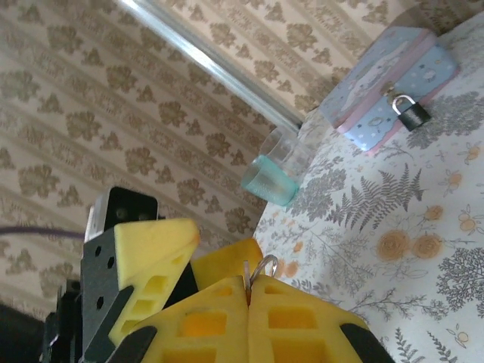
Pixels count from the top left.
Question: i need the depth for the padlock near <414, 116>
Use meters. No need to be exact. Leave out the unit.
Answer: 0.40

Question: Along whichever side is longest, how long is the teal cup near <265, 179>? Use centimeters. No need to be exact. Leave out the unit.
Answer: 11

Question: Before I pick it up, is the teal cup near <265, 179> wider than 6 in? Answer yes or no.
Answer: no

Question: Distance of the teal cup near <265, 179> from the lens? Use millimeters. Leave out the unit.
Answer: 559

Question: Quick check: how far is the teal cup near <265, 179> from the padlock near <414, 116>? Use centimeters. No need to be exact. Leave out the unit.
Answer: 26

